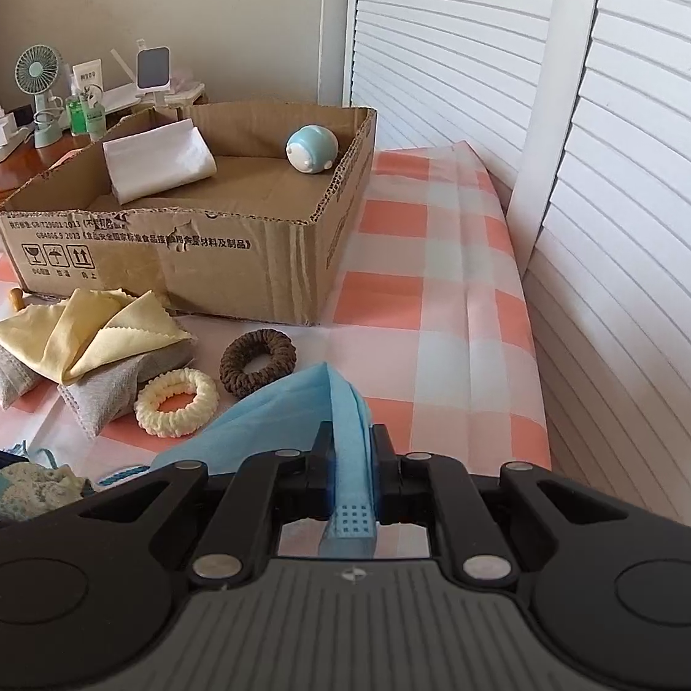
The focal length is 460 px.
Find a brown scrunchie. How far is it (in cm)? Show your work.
Position in the image: (264, 340)
Edge pixels: (220, 378), (291, 341)
Size in pixels = √((291 − 220)² + (378 − 341)²) = 80 px
Actual size ≈ 4.6 cm
Depth = focal length × actual size ÷ size in pixels = 460 × 4.6 ÷ 80 = 26.4 cm
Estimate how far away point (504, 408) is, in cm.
24.5
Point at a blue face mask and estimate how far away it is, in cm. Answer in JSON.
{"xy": [281, 415], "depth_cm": 16.0}
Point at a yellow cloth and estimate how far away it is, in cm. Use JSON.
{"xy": [63, 340], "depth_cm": 23.4}
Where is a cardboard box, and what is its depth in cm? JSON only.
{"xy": [251, 240], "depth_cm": 24.3}
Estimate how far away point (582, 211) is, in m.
0.329
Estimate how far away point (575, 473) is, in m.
0.382
